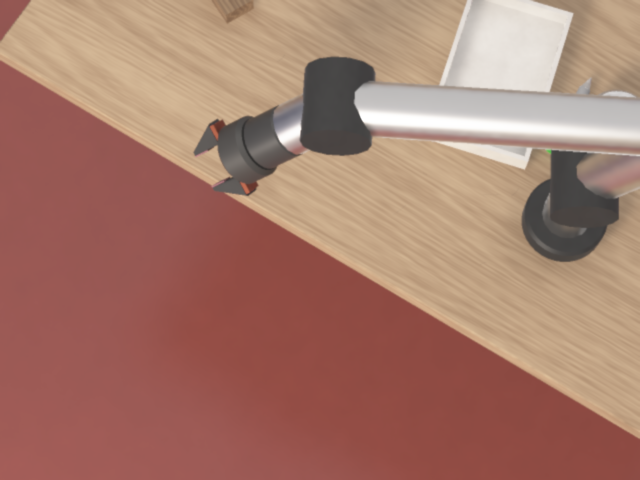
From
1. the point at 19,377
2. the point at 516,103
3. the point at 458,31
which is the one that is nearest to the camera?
the point at 516,103

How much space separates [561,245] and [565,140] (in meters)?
0.290

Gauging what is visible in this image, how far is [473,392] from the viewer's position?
2706 millimetres

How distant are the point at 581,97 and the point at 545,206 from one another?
10.80 inches

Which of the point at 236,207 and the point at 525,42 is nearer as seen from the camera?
the point at 525,42

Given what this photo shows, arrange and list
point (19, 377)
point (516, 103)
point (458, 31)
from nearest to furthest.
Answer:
point (516, 103)
point (458, 31)
point (19, 377)

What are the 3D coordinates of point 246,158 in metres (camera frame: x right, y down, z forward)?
(-0.084, -0.093, 1.696)

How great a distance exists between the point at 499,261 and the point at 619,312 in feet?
0.530

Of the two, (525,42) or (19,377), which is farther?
(19,377)

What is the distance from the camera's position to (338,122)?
1.608 metres

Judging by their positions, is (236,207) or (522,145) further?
(236,207)

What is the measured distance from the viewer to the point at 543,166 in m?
1.905

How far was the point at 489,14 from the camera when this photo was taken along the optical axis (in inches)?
77.32

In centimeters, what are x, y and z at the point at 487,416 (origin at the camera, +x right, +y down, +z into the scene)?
(30.4, 32.1, 269.3)

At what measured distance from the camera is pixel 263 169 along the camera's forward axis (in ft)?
5.613

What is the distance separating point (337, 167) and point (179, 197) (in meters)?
0.954

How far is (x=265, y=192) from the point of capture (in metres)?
1.891

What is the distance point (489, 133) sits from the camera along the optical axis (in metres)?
1.591

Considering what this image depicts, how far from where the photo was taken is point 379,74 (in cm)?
194.0

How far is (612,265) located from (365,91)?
0.447 metres

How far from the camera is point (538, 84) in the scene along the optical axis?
1.935 metres

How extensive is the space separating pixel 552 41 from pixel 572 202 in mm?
344

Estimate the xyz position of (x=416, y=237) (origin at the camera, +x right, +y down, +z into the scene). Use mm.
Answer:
(122, -3, 1875)
